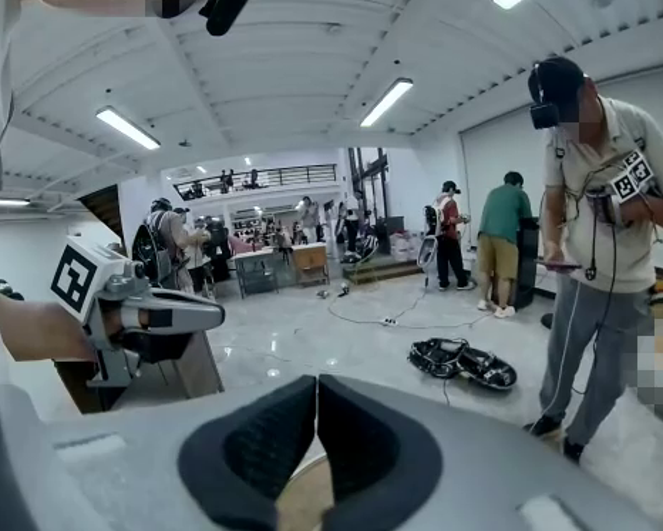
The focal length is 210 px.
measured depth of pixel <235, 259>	356.7 cm
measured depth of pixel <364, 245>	339.6 cm
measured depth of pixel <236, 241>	398.3 cm
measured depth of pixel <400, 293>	309.9 cm
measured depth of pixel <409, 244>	449.9 cm
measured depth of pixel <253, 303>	331.1 cm
